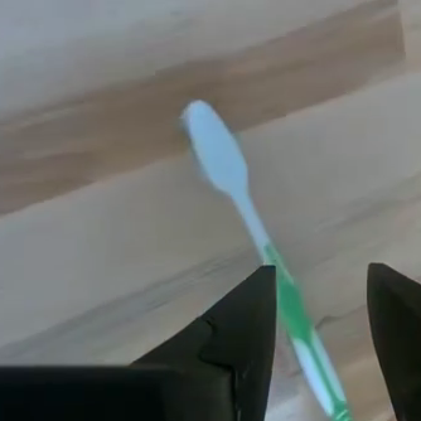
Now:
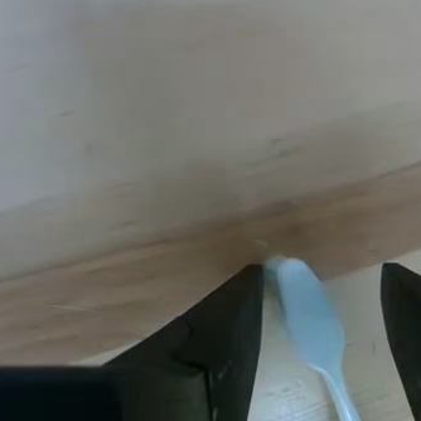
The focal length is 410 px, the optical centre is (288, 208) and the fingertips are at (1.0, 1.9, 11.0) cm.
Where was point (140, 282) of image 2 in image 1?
[78, 136]
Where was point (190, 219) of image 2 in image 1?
[117, 80]
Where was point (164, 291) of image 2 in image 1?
[101, 143]
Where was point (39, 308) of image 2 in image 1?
[2, 157]
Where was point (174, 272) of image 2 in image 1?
[107, 126]
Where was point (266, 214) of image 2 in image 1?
[177, 75]
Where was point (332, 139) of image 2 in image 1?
[221, 14]
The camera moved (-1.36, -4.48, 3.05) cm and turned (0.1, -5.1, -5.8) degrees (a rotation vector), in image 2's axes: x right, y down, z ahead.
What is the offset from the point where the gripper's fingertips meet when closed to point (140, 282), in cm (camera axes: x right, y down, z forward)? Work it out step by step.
In image 1: (78, 136)
Lens distortion: small
With the camera's turn undone = (78, 136) rotated by (-0.1, 5.1, 5.8) degrees = (130, 121)
Shift in y = 121 - 282 = -161 px
Pixels from centre = 121 - 208 = -87 px
Depth = (focal length * move down - pixels from centre * move ahead) / shift = (410 * (-4.48) - (-87) * 3.05) / (-161) = (-1836.8 - (-265.35)) / (-161) = -1571.45 / (-161) = 9.8 cm
Right of the camera = (x - centre x) * depth / focal length = (140 - 288) * 9.8 / 410 = -3.5 cm
Down from the camera = (y - centre y) * depth / focal length = (282 - 208) * 9.8 / 410 = 1.8 cm
Offset = (right, down, depth) - fingertips = (-3.5, 1.8, 9.8) - (1.0, 1.9, 11.0) = (-4.5, -0.1, -1.2) cm
Between the fingers? maybe
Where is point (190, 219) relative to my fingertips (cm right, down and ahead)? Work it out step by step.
In image 1: (117, 80)
Lens distortion: small
With the camera's turn undone = (117, 80) rotated by (-0.1, 5.1, 5.8) degrees = (172, 70)
Shift in y = 70 - 219 = -149 px
Pixels from centre = 70 - 208 = -138 px
Depth = (focal length * move down - pixels from centre * move ahead) / shift = (410 * (-4.48) - (-138) * 3.05) / (-149) = (-1836.8 - (-420.9)) / (-149) = -1415.9 / (-149) = 9.5 cm
Right of the camera = (x - centre x) * depth / focal length = (190 - 288) * 9.5 / 410 = -2.3 cm
Down from the camera = (y - centre y) * depth / focal length = (219 - 208) * 9.5 / 410 = 0.3 cm
Offset = (right, down, depth) - fingertips = (-2.3, 0.3, 9.5) - (1.0, 1.9, 11.0) = (-3.3, -1.6, -1.5) cm
Between the fingers? no
